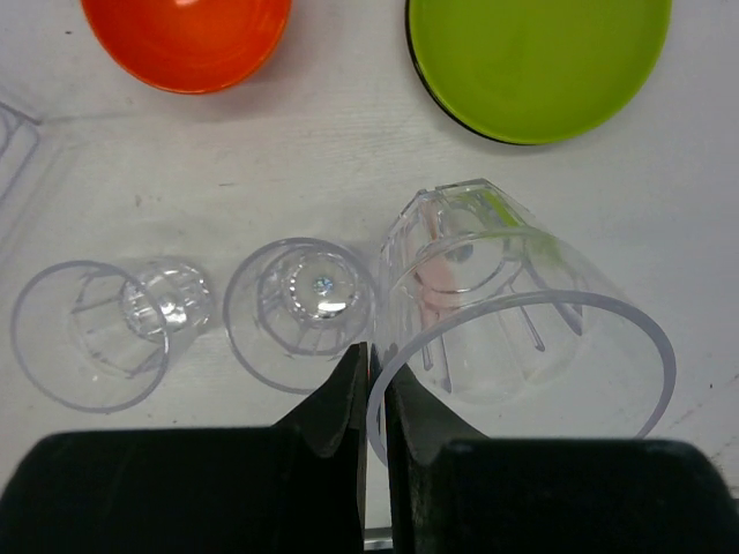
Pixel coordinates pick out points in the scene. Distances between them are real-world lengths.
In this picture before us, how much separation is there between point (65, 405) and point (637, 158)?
44.2 cm

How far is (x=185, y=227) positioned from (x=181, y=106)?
0.080 m

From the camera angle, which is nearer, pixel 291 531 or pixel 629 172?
pixel 291 531

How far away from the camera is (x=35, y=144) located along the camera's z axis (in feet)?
0.990

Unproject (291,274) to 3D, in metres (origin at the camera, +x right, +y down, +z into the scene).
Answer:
(-0.061, -0.007, 0.319)

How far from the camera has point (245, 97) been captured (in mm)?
298

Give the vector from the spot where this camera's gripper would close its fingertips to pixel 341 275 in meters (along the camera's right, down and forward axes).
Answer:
(-0.025, -0.024, 0.170)

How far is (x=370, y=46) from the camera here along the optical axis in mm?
293

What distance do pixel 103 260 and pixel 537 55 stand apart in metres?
0.321

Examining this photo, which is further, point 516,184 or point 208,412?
point 208,412

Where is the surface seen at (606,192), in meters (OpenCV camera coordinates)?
(0.157, -0.063, 0.311)

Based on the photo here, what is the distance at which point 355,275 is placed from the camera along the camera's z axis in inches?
12.58

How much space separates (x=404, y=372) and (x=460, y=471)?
3.10 inches

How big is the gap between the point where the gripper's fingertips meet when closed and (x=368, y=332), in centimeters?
17.9

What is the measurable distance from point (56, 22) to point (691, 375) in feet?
1.648

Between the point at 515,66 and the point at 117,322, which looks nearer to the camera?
the point at 515,66

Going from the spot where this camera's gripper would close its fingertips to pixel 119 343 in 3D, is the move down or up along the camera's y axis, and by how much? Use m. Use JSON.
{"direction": "down", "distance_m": 0.025}

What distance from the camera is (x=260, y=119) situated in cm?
30.0

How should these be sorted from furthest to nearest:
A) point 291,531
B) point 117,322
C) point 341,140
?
1. point 117,322
2. point 341,140
3. point 291,531

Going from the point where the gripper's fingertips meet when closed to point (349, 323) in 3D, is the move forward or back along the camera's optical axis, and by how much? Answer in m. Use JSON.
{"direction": "forward", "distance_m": 0.176}

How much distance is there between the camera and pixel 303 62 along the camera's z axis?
0.965ft

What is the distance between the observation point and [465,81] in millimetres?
282

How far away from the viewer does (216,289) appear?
1.053 ft

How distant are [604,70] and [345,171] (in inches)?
6.85

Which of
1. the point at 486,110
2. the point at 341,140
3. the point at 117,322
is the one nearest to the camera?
the point at 486,110

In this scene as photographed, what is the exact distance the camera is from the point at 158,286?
32.0cm

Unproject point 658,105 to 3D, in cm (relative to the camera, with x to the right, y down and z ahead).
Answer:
(18.7, -12.0, 30.0)
